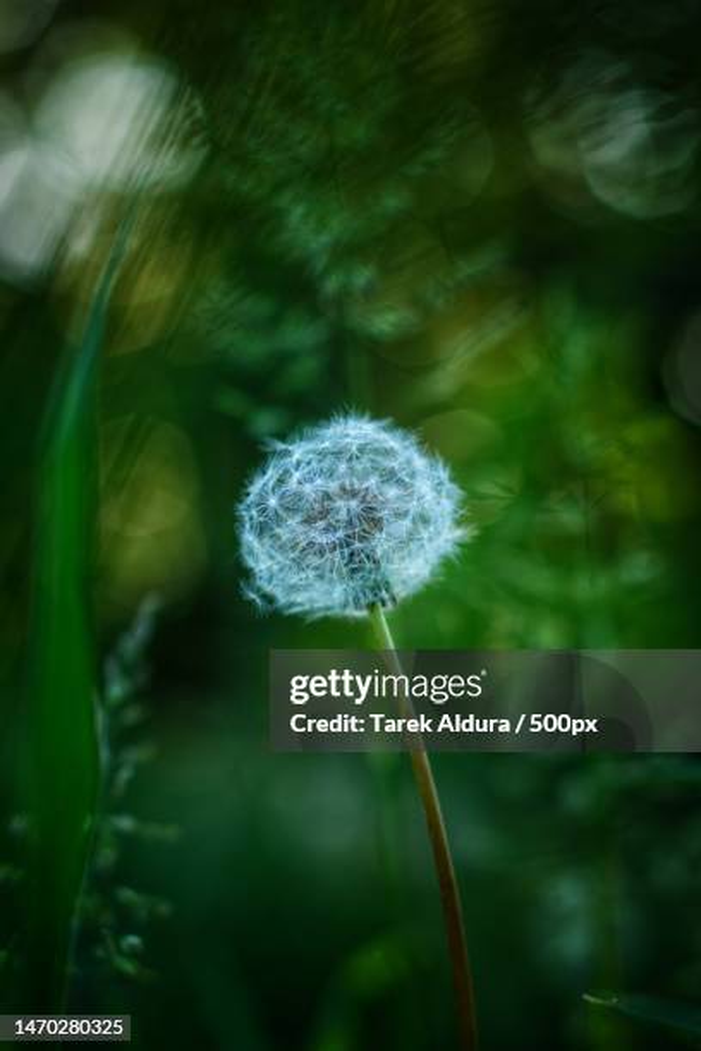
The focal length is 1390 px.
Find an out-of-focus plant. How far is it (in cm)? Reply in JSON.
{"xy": [114, 820], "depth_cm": 29.6}
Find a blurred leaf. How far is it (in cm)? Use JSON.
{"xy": [66, 656], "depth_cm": 24.3}
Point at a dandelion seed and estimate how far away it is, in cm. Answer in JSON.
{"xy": [347, 519], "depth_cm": 28.1}
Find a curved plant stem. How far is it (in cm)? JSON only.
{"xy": [437, 849], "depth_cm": 29.2}
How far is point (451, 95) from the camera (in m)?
0.31
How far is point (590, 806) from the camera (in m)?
0.30
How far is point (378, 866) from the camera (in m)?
0.30
